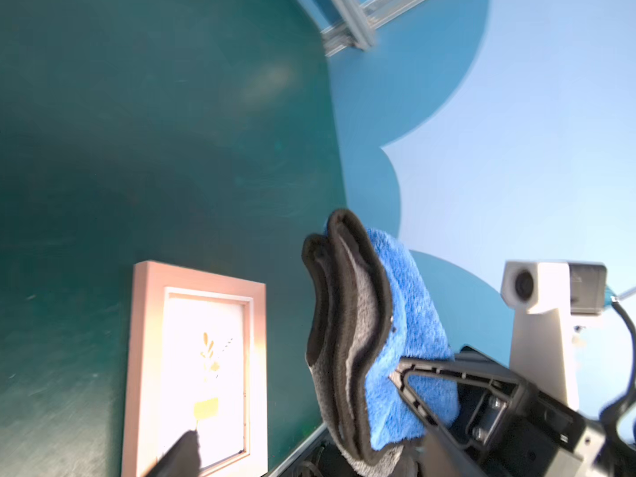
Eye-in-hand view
Tell me whether the cloth at x=408, y=325 is left or right of the end effector.
Right
How far does the arm still need to advance before the fingertips are even with the cloth at x=408, y=325?
9.0 cm
